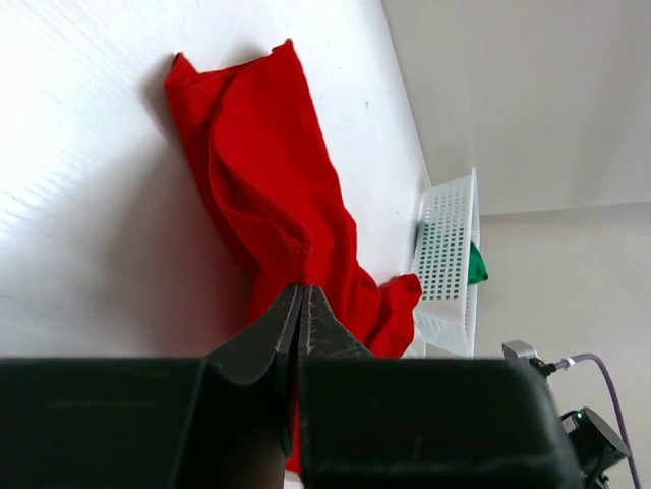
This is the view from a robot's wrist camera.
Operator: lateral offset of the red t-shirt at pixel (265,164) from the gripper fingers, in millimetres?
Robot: Left: 32 mm.
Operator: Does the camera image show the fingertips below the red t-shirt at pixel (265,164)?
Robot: Yes.
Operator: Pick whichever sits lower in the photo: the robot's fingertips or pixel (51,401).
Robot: Pixel (51,401).
